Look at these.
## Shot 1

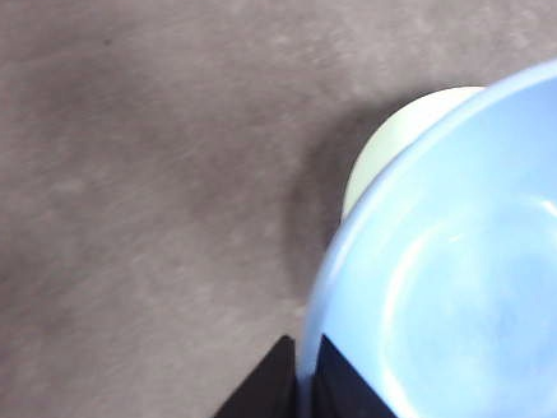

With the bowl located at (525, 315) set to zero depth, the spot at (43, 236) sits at 15 cm.
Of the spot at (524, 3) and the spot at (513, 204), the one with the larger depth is the spot at (524, 3).
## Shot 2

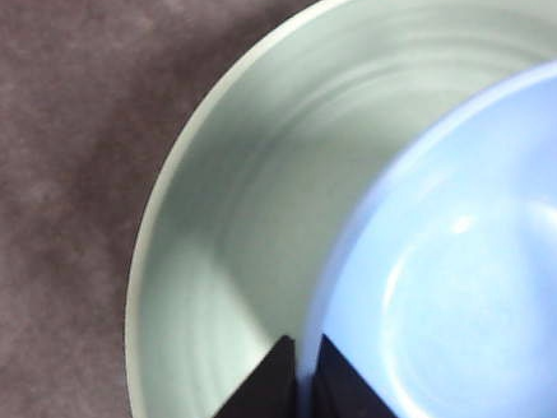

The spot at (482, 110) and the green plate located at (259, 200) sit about 8 cm from each other.
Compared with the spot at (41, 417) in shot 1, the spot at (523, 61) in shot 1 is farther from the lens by 13 cm.
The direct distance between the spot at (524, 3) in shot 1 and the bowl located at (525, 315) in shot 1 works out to 34 cm.
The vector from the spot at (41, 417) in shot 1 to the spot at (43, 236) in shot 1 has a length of 9 cm.
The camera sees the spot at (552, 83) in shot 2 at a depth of 12 cm.
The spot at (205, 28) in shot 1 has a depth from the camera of 37 cm.
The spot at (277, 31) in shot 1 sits 38 cm from the camera.
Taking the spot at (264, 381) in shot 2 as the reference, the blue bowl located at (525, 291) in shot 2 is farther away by 6 cm.
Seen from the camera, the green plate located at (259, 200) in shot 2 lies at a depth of 18 cm.
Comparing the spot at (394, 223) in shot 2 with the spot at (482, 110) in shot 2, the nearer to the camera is the spot at (482, 110) in shot 2.
